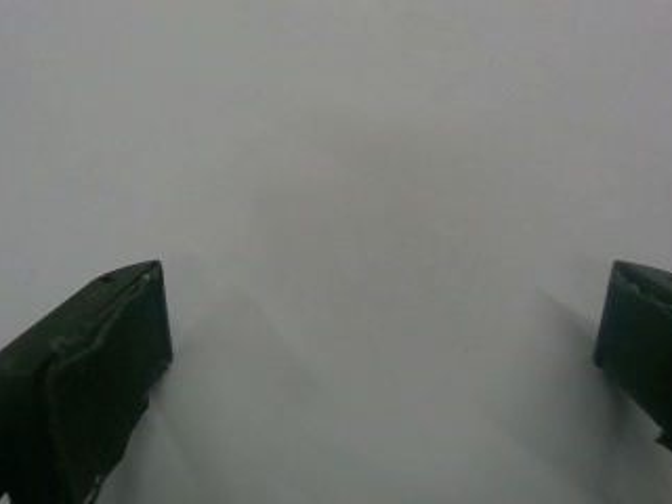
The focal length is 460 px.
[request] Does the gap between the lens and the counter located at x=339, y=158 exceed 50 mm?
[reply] yes
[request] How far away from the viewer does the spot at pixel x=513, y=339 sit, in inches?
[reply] 3.9
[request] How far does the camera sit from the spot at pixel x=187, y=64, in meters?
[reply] 0.148
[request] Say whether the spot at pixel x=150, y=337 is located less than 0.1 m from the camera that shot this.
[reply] yes
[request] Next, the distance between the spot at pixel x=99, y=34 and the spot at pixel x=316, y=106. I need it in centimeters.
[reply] 8.4
